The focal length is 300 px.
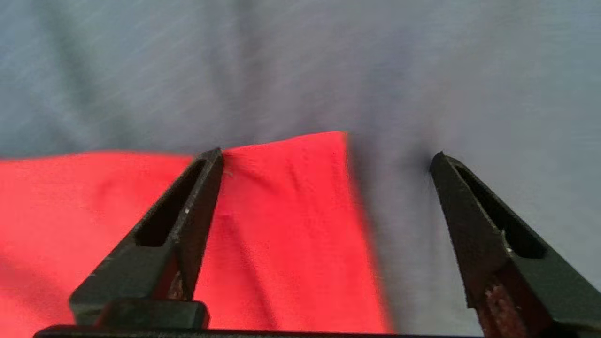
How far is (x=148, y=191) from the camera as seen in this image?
13.1cm

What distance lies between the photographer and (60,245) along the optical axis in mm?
137

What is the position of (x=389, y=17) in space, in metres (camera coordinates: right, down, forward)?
(0.034, -0.059, 0.115)

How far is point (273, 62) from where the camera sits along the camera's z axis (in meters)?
0.12

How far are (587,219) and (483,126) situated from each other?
62 millimetres

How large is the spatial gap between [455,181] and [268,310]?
0.10 m

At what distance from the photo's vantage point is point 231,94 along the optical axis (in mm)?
123

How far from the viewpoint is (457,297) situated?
0.13 m

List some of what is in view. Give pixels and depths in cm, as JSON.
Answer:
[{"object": "blue-grey sheet", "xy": [404, 234], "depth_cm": 12.9}, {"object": "red cloth", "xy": [281, 225], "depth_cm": 13.1}]

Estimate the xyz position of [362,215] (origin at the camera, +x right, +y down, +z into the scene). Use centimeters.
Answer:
(2.6, 1.9, 12.9)

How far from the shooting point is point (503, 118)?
4.75 inches

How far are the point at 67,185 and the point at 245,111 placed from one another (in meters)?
0.08

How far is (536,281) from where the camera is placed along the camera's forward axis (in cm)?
6.8

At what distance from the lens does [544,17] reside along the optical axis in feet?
0.37

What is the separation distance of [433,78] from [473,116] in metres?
0.02
